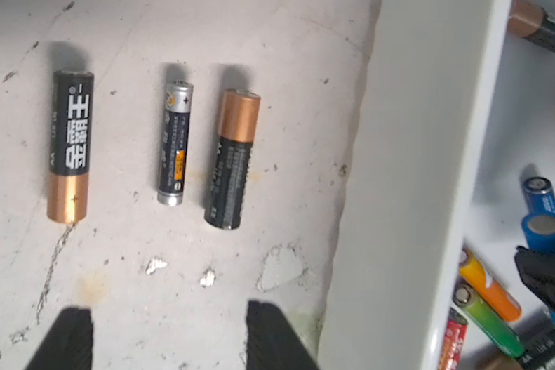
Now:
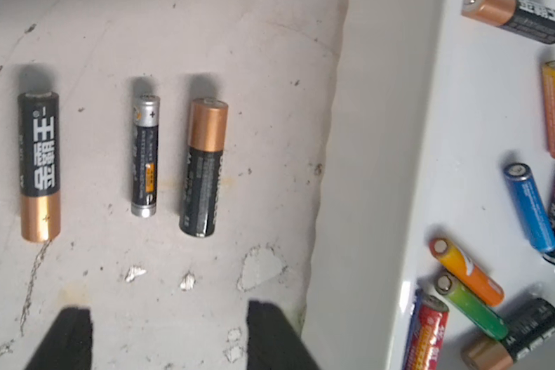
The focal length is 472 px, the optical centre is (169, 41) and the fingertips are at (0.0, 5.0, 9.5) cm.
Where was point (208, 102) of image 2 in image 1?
[240, 92]
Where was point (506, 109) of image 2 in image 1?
[527, 120]
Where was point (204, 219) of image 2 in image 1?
[231, 211]
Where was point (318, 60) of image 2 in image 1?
[349, 60]
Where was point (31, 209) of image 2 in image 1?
[59, 188]
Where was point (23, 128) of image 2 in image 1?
[57, 105]
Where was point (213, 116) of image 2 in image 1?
[246, 106]
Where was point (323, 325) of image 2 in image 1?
[347, 333]
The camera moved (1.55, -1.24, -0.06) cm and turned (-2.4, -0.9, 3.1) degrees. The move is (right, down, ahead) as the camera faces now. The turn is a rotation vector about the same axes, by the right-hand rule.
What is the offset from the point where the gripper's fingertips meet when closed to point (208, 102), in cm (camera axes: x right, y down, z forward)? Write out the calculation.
Same point in image 1: (240, 92)
Lens distortion: small
Without the rotation = (240, 92) rotated by (2.4, 0.9, -3.1) degrees = (249, 68)
Shift in x = 249 - 208 = 41 px
Pixels from centre = 249 - 169 = 80 px
Depth = (focal length * move right - pixels from centre * move ahead) / shift = (472 * 1.55 - 80 * (-0.06)) / 41 = (731.6 - (-4.8)) / 41 = 736.4 / 41 = 18.0 cm
Right of the camera ≈ 1.5 cm
Down from the camera ≈ 2.1 cm
From the fingertips = (right, down, depth) - fingertips = (1.5, 2.1, 18.0) - (0.0, 5.0, 9.5) = (1.5, -2.9, 8.5) cm
Is that point where the fingertips would close? no
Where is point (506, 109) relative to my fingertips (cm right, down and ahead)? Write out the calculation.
Same point in image 1: (527, 120)
Lens distortion: small
Without the rotation = (527, 120) rotated by (2.4, 0.9, -3.1) degrees = (540, 81)
Shift in x = 540 - 506 = 34 px
Pixels from centre = 540 - 169 = 371 px
Depth = (focal length * move right - pixels from centre * move ahead) / shift = (472 * 1.55 - 371 * (-0.06)) / 34 = (731.6 - (-22.26)) / 34 = 753.86 / 34 = 22.2 cm
Right of the camera ≈ 15.9 cm
Down from the camera ≈ 2.9 cm
From the fingertips = (right, down, depth) - fingertips = (15.9, 2.9, 22.2) - (0.0, 5.0, 9.5) = (15.9, -2.1, 12.7) cm
Is that point where the fingertips would close? no
